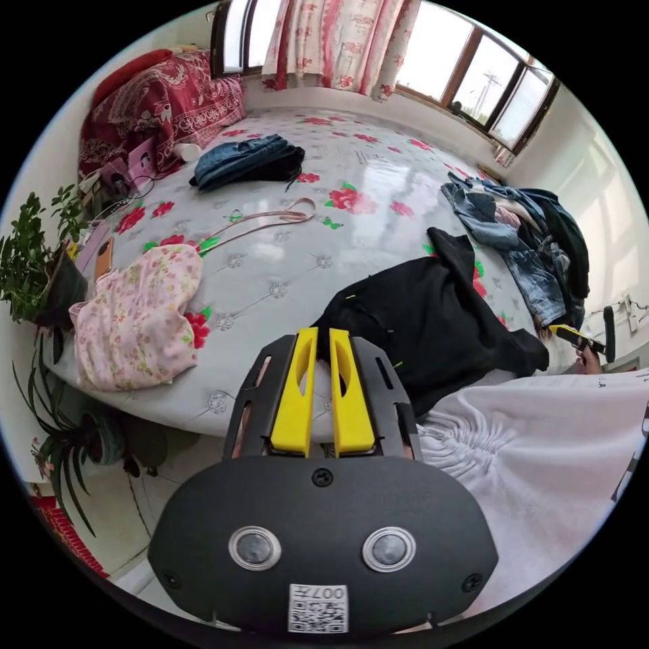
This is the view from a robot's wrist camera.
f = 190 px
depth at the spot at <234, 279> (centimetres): 38
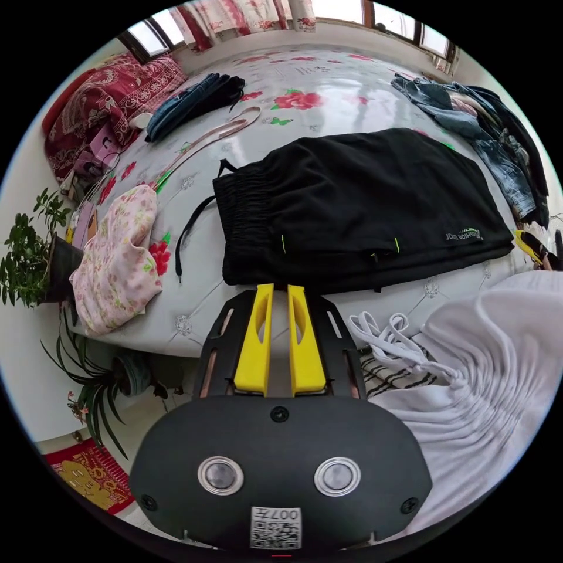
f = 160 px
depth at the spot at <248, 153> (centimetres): 28
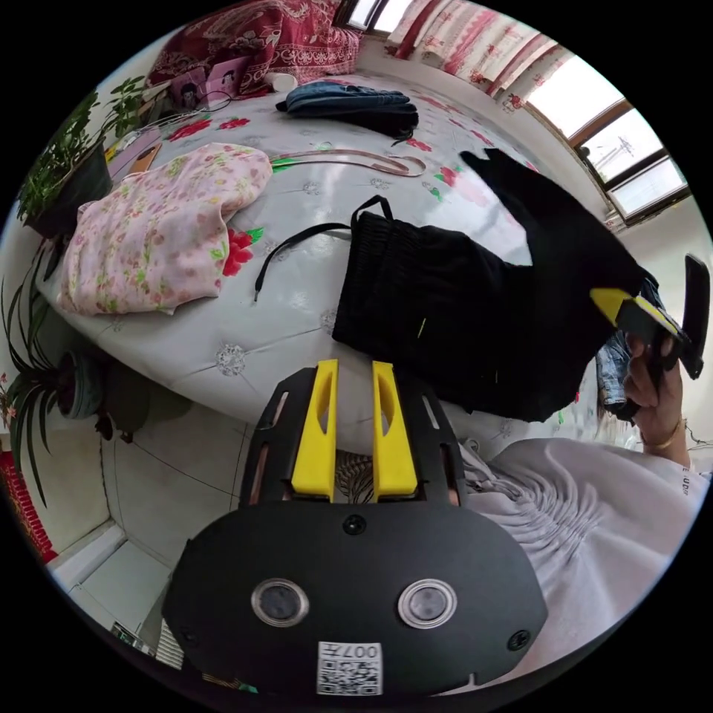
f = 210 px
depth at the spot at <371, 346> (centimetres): 23
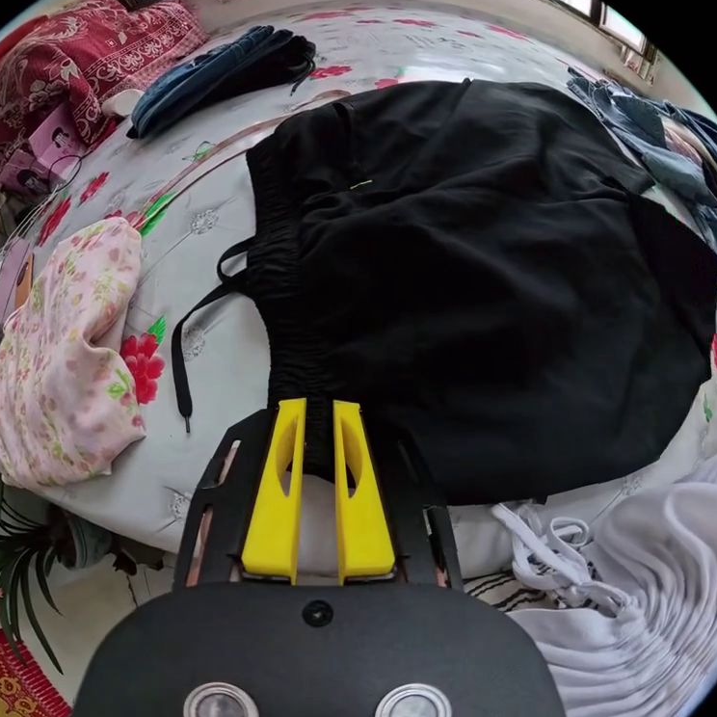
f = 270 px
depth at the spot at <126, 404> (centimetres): 19
